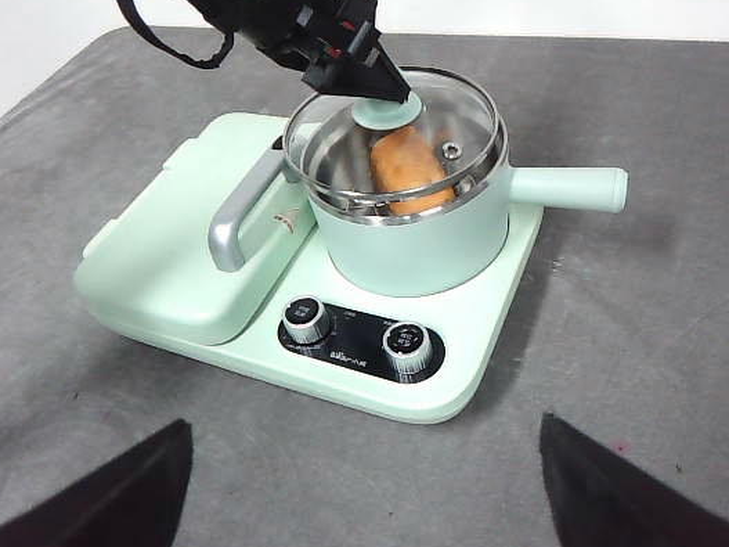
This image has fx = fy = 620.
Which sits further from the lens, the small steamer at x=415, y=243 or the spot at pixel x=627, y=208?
The spot at pixel x=627, y=208
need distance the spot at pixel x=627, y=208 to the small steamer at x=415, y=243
Roughly 24.6 centimetres
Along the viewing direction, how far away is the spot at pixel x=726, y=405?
Roughly 43.0 centimetres
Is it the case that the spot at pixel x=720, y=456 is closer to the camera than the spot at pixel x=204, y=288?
Yes
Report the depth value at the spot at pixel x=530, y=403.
Roughly 45.9 centimetres
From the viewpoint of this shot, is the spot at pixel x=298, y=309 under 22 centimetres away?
No
